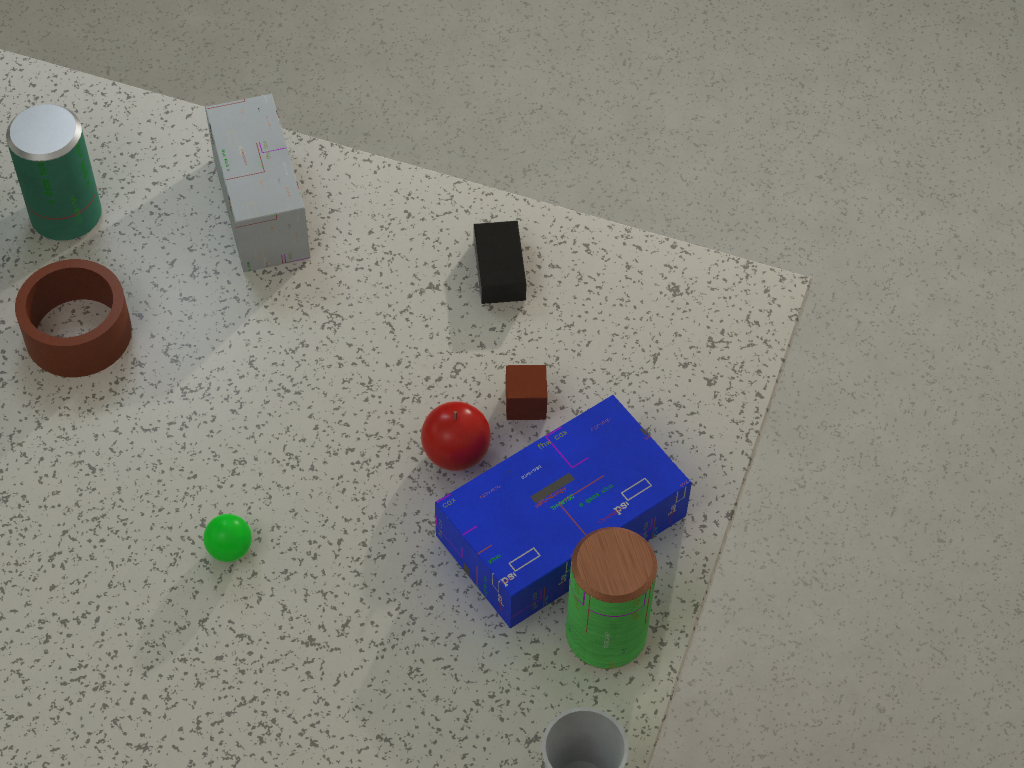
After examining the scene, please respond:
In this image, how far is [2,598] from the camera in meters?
1.64

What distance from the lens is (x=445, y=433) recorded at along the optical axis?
1669 mm

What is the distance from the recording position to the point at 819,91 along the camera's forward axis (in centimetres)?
296.6

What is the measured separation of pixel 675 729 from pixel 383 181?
2.786 ft

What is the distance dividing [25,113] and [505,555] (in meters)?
0.59

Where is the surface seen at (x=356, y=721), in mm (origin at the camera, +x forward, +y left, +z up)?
(1579, 123, -267)

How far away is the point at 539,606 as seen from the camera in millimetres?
1630

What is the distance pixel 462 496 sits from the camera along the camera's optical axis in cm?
163.0

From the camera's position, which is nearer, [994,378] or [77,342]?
[77,342]

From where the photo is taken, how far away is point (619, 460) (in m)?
1.65

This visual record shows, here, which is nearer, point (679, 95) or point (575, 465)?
point (575, 465)

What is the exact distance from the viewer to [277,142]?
1815mm

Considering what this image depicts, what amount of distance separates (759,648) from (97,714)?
1.08m

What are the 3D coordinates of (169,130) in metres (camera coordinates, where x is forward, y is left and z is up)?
(1.919, 0.330, 0.244)

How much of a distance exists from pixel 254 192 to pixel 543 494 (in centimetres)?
39.6

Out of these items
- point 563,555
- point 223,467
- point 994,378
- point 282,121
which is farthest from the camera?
point 282,121

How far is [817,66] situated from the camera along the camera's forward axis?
2.99m

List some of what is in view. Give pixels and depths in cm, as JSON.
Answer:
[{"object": "box", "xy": [258, 183], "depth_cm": 178.8}]
